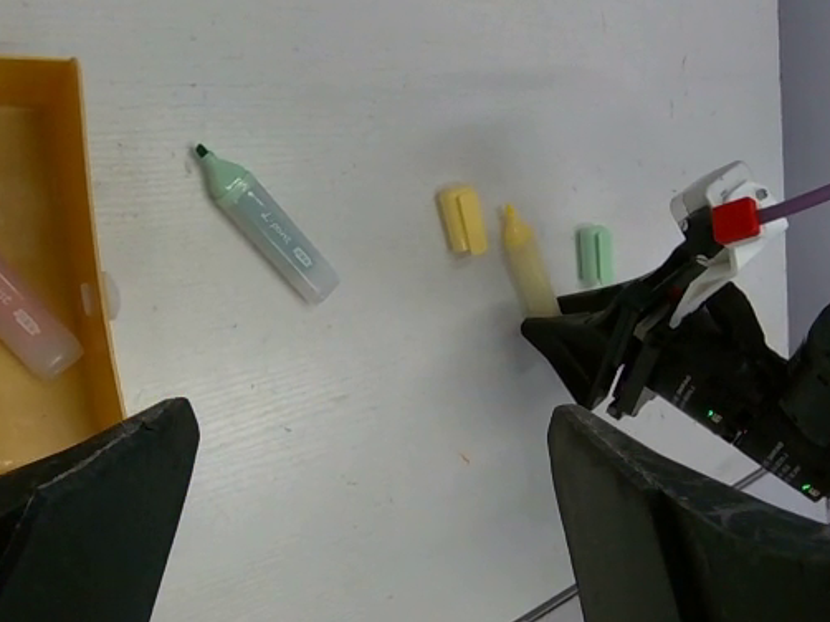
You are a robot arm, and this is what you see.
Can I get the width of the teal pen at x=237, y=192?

23 millimetres

